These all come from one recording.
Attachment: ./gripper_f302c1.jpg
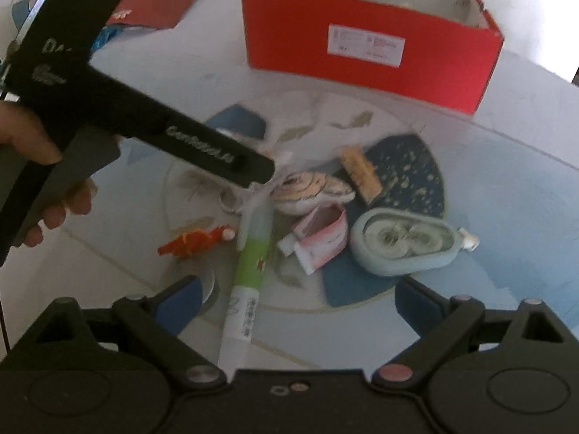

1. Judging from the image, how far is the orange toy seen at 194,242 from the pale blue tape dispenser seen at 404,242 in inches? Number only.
5.6
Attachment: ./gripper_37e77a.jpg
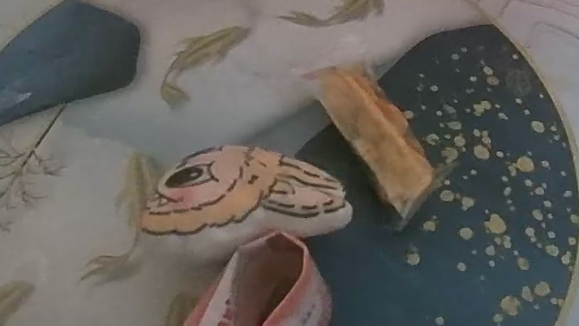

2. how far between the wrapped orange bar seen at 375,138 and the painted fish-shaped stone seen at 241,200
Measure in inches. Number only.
2.2
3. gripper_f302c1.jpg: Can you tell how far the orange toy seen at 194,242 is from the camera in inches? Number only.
8.2
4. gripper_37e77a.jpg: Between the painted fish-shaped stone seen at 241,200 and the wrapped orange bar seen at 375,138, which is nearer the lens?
painted fish-shaped stone
